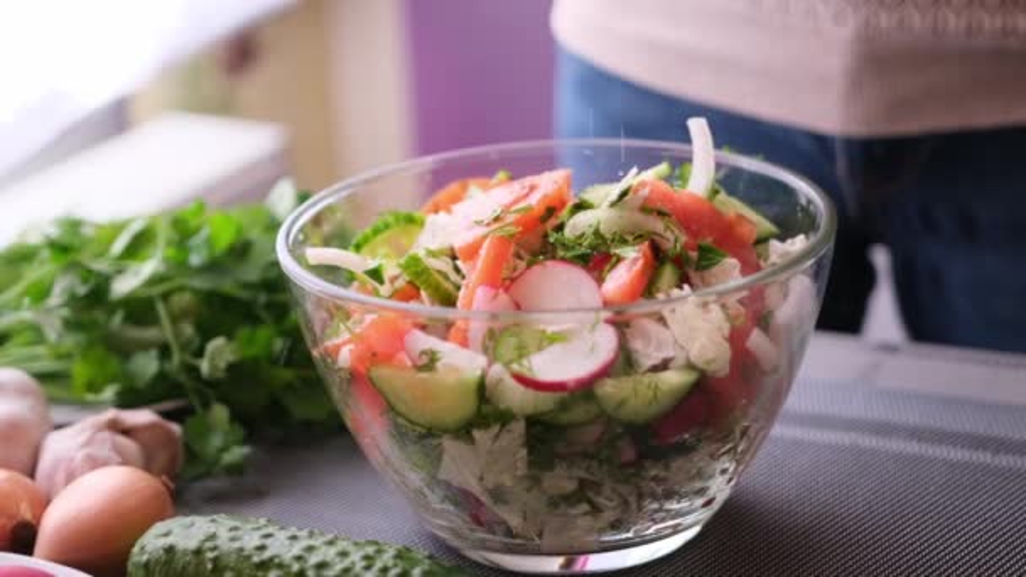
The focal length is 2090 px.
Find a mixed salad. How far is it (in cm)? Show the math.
Position in the image: (579, 366)
Edge pixels: (336, 387), (807, 311)
Apparent span = sqrt((807 - 336)**2 + (387 - 311)**2) = 477 px
True span ~ 18.1 cm
Depth = focal length * true span / apparent span = 2090 * 18.1 / 477 = 79.3 cm
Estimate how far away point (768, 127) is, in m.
1.127
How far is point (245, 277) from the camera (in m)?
0.982
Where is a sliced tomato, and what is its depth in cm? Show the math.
Position in the image: (704, 221)
Edge pixels: (638, 183), (758, 258)
Apparent span = sqrt((758 - 638)**2 + (258 - 183)**2) = 142 px
True span ~ 5.7 cm
Depth = focal length * true span / apparent span = 2090 * 5.7 / 142 = 83.9 cm
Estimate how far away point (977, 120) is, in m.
1.073
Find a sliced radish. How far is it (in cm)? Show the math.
Position in the image: (571, 360)
Edge pixels: (520, 382), (618, 339)
Apparent span = sqrt((618 - 520)**2 + (382 - 339)**2) = 107 px
True span ~ 3.9 cm
Depth = focal length * true span / apparent span = 2090 * 3.9 / 107 = 76.2 cm
